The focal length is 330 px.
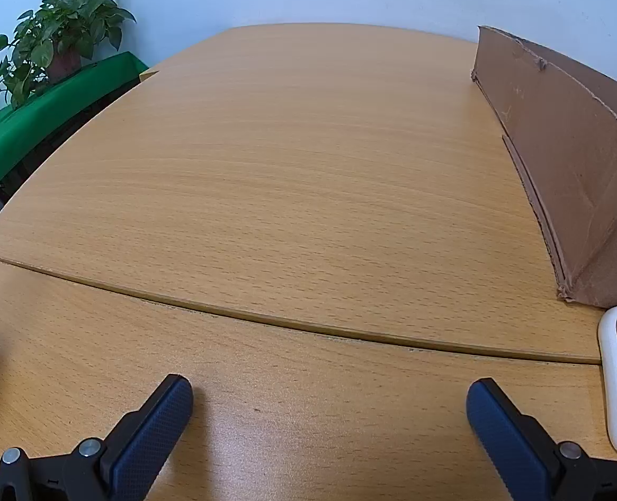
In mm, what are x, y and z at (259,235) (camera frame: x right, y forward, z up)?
(-24, 159, 8)

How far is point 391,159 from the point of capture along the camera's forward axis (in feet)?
0.652

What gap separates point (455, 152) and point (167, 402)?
22.3 cm

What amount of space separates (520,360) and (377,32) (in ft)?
2.191

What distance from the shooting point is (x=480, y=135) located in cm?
22.8

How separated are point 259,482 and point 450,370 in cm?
8.0

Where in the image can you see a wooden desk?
(284, 170)

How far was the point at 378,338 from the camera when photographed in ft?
0.391

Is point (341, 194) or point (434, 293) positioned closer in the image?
point (434, 293)

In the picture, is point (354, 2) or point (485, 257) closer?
point (485, 257)

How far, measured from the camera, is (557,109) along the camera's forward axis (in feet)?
0.437

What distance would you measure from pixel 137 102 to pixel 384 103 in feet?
0.928

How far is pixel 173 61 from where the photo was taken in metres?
0.452

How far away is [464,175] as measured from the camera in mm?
188

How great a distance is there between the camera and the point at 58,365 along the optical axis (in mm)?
114

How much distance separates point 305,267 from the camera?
144 millimetres

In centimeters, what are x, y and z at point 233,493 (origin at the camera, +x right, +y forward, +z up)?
(-2.6, 8.3, -7.8)

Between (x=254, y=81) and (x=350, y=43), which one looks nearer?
(x=254, y=81)
